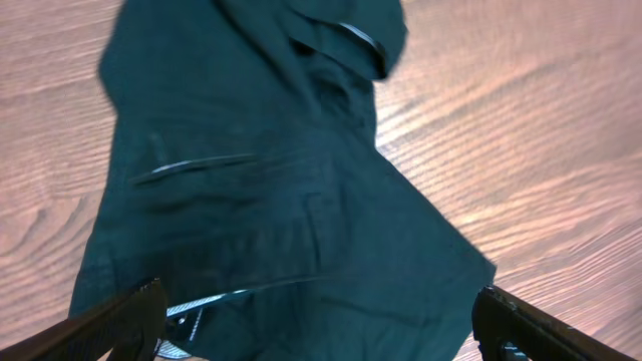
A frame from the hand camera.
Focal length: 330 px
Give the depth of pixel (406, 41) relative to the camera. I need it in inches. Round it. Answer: That's 12in.
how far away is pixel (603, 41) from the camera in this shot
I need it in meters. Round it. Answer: 0.36m, roughly.
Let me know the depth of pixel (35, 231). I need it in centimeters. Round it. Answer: Around 25cm.
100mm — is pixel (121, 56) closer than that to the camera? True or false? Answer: false
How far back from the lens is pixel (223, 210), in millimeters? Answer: Maybe 274mm.
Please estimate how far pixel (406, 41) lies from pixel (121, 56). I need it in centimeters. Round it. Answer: That's roughly 25cm.
